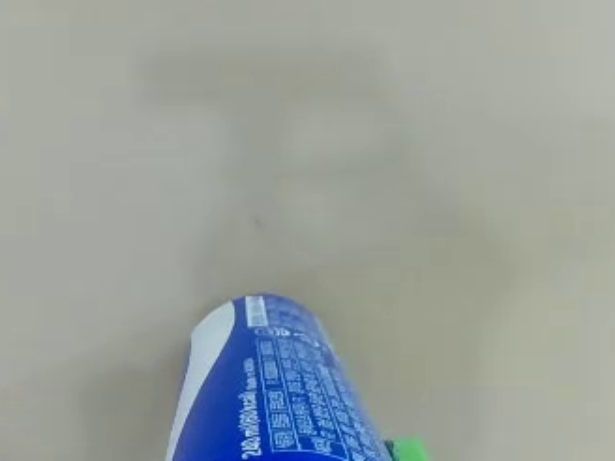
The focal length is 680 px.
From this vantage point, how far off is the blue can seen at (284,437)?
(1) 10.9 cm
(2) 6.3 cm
1

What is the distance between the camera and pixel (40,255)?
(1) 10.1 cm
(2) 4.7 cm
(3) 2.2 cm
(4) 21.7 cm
4

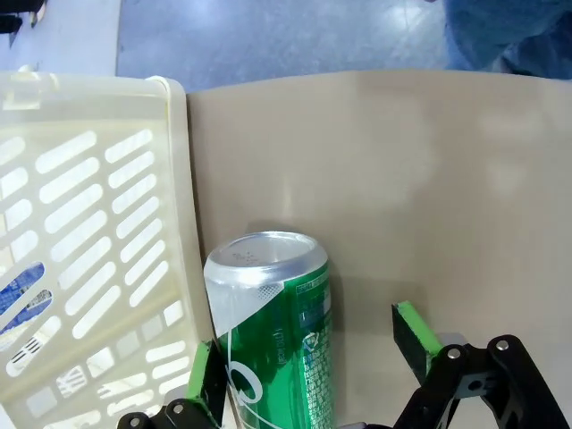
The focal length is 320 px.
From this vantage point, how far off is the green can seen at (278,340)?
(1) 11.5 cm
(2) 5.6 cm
1

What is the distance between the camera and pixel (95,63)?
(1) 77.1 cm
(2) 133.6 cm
2

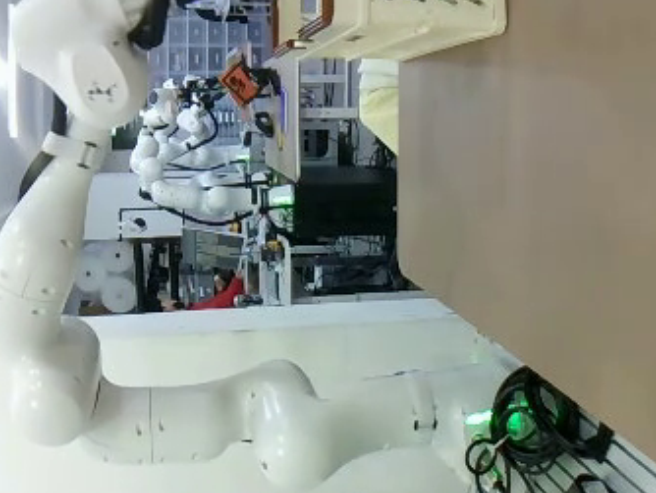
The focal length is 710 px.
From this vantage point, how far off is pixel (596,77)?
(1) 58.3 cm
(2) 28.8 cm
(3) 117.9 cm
1

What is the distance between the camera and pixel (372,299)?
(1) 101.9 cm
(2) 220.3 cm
2

